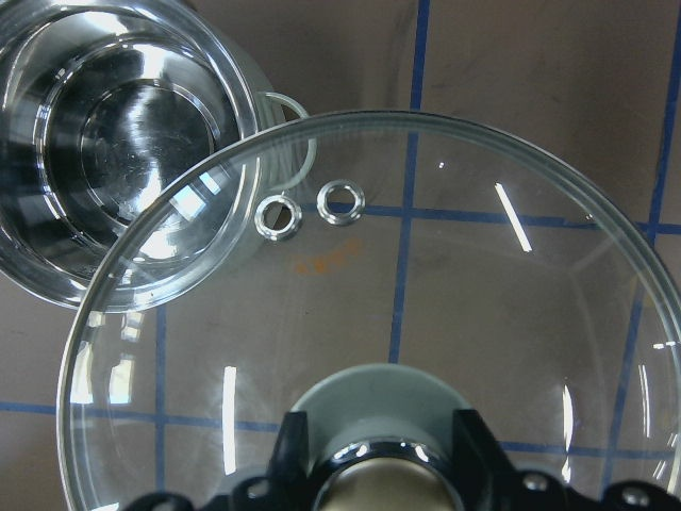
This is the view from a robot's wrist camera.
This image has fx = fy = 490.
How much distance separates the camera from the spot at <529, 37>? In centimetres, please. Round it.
The depth is 45 cm.
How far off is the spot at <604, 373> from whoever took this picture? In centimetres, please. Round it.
Looks like 44 cm.
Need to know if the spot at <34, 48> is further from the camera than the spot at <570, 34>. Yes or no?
no
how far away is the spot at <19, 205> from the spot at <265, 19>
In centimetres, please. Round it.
About 27 cm apart.
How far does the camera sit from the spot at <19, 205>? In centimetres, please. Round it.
40 cm or so.
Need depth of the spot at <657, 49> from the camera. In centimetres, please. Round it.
About 44 cm from the camera.
